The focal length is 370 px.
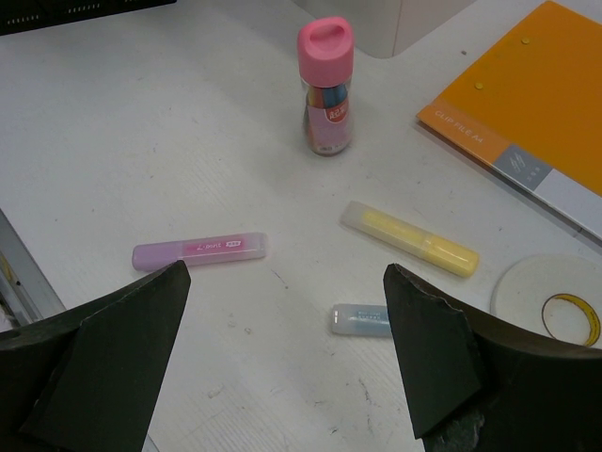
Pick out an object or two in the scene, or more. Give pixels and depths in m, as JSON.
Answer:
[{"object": "blue highlighter", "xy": [359, 319], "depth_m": 0.295}, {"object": "pink highlighter", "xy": [199, 250], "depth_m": 0.322}, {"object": "folder", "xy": [527, 113], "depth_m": 0.356}, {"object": "tape roll", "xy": [550, 299], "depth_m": 0.288}]

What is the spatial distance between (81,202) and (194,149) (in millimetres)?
126

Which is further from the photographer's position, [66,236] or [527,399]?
[66,236]

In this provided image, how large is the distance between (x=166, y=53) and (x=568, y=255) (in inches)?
18.92

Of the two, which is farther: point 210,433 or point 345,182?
point 345,182

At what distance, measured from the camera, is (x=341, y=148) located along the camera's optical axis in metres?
0.36

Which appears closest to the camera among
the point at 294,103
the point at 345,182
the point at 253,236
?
the point at 253,236

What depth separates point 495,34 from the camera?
1.372 ft

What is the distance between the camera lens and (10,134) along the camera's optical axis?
1.373ft

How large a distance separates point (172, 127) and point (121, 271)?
6.52 inches

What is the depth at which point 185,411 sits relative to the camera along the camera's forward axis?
28.3 cm

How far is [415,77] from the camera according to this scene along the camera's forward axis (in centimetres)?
40.2

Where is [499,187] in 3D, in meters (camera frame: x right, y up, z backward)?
(0.184, 0.040, -0.338)

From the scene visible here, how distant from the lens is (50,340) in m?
0.07

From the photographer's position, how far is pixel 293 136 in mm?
382

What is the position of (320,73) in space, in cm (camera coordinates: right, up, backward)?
(1.4, 11.6, -27.1)

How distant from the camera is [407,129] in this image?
37.4cm

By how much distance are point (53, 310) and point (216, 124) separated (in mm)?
239
